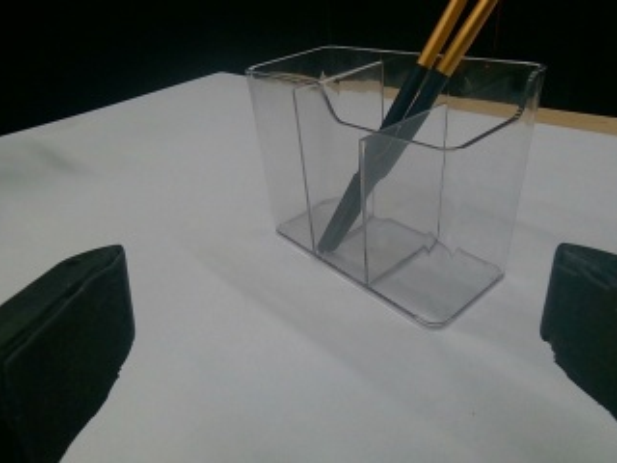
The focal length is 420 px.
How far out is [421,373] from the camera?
0.170 m

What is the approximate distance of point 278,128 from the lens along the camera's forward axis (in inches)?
8.48

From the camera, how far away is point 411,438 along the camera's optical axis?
0.484 feet

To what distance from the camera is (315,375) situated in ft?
0.572

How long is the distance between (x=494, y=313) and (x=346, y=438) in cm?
9.1

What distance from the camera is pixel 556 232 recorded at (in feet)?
0.786

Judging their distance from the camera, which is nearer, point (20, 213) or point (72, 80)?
point (20, 213)

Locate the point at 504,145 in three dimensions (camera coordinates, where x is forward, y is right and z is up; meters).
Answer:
(0.157, 0.073, 0.032)

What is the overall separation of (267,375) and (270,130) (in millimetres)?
123

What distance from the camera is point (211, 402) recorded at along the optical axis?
6.63 inches

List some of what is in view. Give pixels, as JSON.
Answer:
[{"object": "clear plastic organizer", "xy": [490, 174]}]

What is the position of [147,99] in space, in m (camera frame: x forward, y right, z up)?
(0.619, -0.241, 0.198)

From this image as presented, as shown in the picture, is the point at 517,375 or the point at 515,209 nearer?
the point at 517,375

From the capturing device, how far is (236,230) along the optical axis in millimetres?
279

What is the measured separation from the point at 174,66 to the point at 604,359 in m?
1.312

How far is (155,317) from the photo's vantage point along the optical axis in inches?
8.46

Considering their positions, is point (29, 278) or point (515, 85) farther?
point (29, 278)

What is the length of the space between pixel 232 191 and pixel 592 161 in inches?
10.51
